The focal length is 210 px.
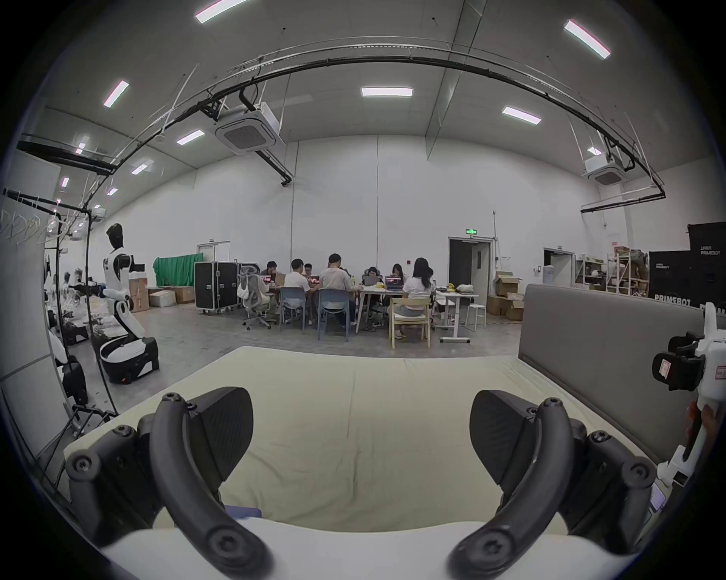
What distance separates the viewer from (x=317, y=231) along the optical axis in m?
5.937

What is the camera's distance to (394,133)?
5.443 metres

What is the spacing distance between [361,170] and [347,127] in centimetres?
144.5

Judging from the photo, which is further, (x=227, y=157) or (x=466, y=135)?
(x=227, y=157)

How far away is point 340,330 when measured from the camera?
3.768m

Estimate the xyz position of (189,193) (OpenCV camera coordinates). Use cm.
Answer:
(-675.5, -378.5, 599.6)

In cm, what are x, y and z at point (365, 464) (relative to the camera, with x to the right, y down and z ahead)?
(0.6, 50.0, 49.0)

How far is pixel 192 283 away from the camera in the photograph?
6133 millimetres

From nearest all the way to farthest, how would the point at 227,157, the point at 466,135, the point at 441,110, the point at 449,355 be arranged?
the point at 449,355
the point at 441,110
the point at 466,135
the point at 227,157

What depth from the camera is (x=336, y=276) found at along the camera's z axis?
316.8 cm

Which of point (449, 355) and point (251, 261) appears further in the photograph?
point (251, 261)

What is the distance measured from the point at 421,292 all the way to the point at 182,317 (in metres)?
5.146

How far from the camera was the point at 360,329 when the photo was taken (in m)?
3.848

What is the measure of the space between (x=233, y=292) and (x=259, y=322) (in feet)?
5.441

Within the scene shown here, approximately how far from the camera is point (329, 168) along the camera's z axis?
18.805ft

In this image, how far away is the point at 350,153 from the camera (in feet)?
18.520

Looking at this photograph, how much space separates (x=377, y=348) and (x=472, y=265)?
5313 mm

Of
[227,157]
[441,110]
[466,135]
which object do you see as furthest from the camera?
[227,157]

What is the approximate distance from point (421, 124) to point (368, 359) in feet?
21.282

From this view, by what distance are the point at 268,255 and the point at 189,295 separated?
126.44 inches

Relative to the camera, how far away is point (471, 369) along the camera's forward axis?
109.0cm

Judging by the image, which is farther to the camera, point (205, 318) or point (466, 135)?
point (466, 135)

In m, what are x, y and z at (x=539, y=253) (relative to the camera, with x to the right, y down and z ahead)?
(5.822, -1.233, 5.505)
